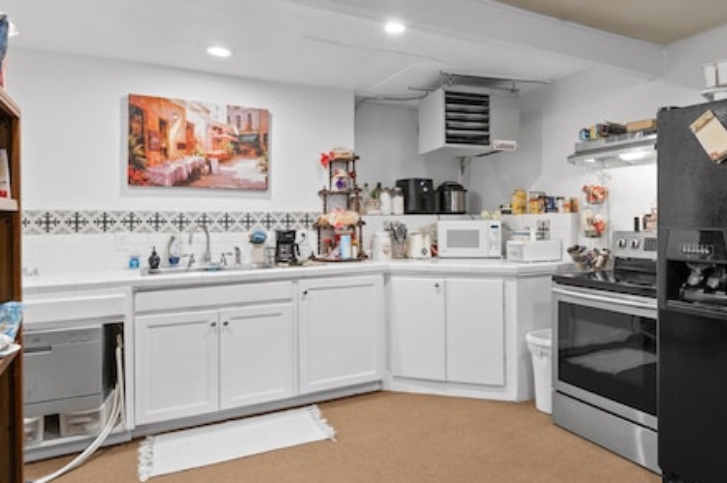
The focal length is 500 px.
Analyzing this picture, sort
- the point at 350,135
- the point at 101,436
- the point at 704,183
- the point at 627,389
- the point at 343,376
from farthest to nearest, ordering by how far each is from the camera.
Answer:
the point at 350,135 → the point at 343,376 → the point at 101,436 → the point at 627,389 → the point at 704,183

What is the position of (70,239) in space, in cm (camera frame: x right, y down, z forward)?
(-190, -2, 358)

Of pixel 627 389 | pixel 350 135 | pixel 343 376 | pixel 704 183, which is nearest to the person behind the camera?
pixel 704 183

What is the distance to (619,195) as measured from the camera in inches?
131

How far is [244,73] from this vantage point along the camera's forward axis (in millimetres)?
3824

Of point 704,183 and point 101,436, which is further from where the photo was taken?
point 101,436

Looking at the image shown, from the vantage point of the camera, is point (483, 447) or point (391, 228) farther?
point (391, 228)

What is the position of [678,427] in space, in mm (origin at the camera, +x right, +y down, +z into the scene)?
(1410, 833, 2158)

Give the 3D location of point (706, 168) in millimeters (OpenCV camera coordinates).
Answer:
(1470, -310, 1990)

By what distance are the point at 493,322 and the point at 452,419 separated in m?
0.68

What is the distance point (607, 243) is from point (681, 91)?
1.12 m

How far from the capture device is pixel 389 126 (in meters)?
4.66

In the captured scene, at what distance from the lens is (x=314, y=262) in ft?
12.8

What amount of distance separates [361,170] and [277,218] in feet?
3.10

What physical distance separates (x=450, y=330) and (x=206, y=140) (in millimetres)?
2251

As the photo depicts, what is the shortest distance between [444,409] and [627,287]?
1473mm

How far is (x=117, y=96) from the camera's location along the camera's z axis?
3.62m

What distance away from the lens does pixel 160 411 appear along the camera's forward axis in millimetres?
3164

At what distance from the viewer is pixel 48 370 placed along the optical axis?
2.86 meters

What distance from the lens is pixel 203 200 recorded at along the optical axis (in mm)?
3897

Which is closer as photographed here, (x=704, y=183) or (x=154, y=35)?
(x=704, y=183)

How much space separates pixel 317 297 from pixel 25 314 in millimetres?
1556

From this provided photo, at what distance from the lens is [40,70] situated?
11.3 ft
